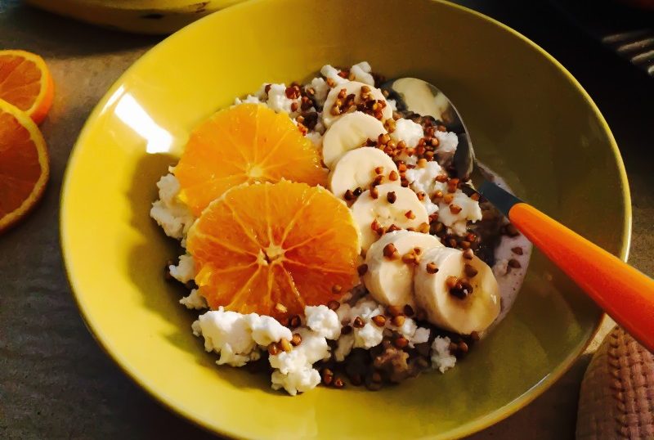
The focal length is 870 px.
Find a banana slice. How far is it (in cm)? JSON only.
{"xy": [455, 298], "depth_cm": 34.0}
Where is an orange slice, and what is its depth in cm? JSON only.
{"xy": [275, 249], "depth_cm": 34.7}
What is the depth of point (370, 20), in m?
0.406
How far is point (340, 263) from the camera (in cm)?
34.8
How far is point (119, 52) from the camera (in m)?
0.468
